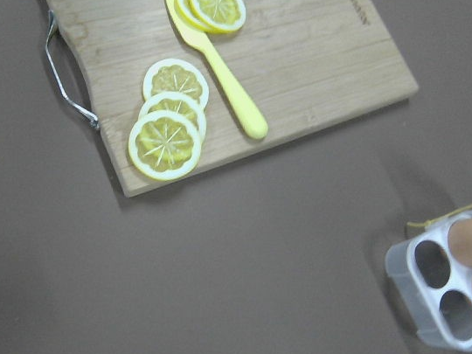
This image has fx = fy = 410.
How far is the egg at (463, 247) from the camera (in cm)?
34.6
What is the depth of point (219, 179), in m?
0.35
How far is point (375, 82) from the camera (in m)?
0.40
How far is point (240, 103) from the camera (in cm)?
34.3
